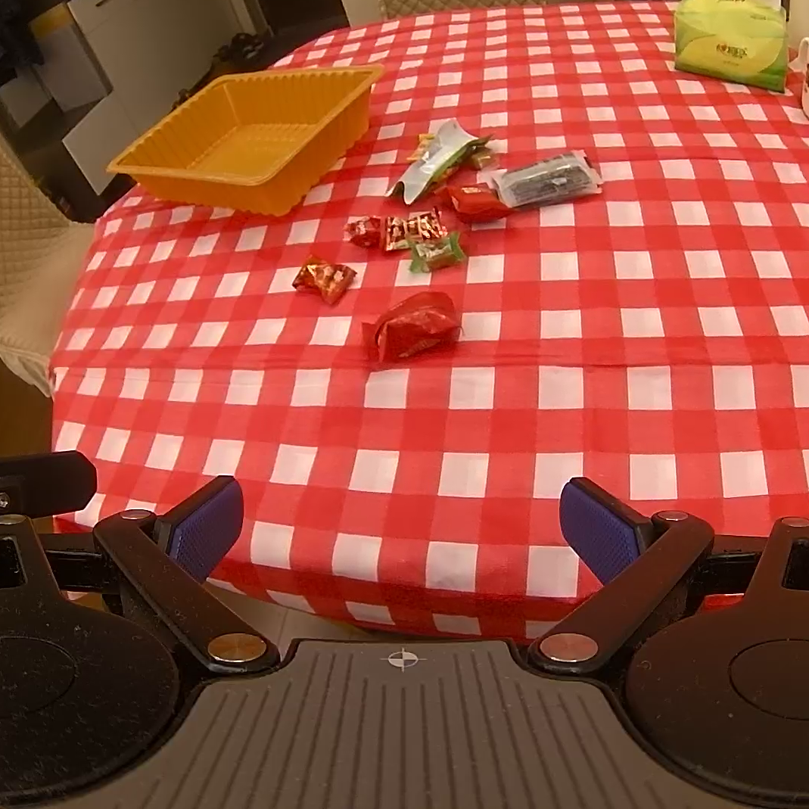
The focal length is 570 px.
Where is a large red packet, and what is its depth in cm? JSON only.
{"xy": [426, 322], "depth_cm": 35.8}
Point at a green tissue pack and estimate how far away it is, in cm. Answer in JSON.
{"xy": [729, 28], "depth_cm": 45.6}
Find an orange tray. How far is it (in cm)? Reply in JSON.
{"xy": [253, 141], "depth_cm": 63.5}
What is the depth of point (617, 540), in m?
0.10
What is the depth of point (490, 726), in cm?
4.5
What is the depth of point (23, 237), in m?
1.23
